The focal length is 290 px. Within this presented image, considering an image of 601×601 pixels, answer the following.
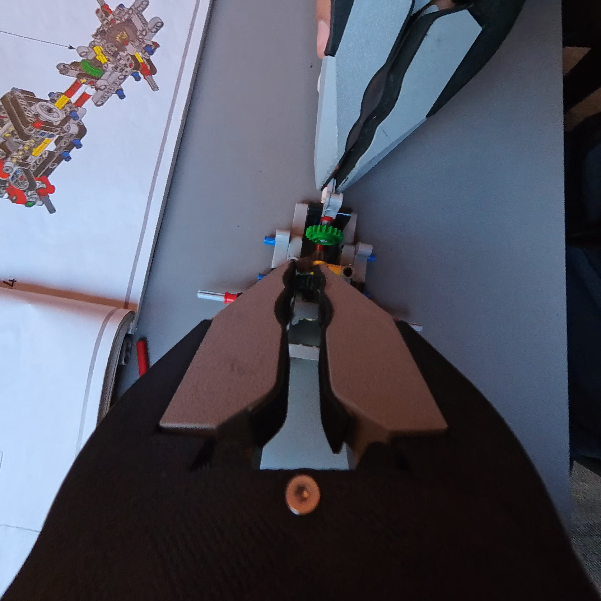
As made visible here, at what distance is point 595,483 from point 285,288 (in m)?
1.408

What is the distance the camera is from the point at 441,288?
7.80 inches

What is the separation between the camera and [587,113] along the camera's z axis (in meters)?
0.978

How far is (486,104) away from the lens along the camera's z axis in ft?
0.695

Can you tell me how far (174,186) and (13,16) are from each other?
0.459 feet

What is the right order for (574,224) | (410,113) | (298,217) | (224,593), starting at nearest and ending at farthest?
(224,593)
(410,113)
(298,217)
(574,224)

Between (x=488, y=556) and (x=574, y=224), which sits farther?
(x=574, y=224)

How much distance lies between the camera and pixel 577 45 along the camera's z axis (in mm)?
273

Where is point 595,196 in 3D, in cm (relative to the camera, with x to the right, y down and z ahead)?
(23.0, -8.1, 21.9)

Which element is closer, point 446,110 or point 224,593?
point 224,593

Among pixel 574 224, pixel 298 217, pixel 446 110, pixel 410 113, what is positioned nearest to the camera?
pixel 410 113

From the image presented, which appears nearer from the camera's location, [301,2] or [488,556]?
[488,556]

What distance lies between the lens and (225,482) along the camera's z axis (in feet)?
0.172

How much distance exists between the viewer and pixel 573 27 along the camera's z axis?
0.256 m

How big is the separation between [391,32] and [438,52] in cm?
2.6

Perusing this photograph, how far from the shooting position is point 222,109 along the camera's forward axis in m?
0.191

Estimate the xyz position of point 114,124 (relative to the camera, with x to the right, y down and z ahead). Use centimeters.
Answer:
(-11.5, -11.0, 17.9)

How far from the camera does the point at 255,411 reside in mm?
69

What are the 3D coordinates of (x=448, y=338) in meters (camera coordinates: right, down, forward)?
(0.101, 0.025, 0.196)

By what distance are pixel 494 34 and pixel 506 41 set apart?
13.1 centimetres

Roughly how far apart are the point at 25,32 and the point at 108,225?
132 millimetres

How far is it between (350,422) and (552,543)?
0.124 ft

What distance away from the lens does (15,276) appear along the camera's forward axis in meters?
0.167
